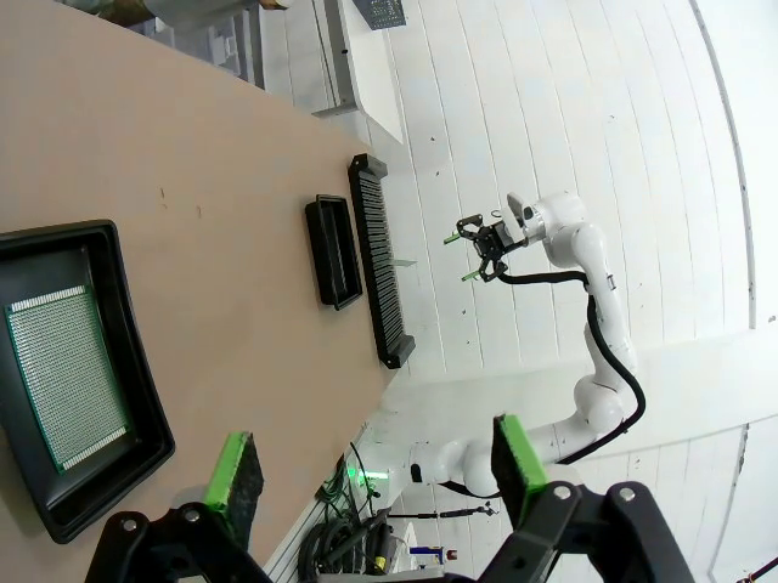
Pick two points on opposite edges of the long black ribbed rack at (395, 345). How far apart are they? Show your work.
Physical size ≈ 47.2 cm
Edges: (364, 155), (398, 367)
Size in pixels = √((398 - 364)² + (367 - 155)²) = 215 px
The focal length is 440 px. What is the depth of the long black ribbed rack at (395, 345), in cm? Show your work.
Depth = focal length · physical size / size in pixels = 440 · 47.2 / 215 = 96.6 cm
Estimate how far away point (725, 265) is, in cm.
174.7
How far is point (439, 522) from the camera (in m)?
2.351
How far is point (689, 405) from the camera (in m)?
1.837
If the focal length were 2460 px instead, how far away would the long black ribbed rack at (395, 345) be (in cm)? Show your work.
Depth = focal length · physical size / size in pixels = 2460 · 47.2 / 215 = 540.1 cm
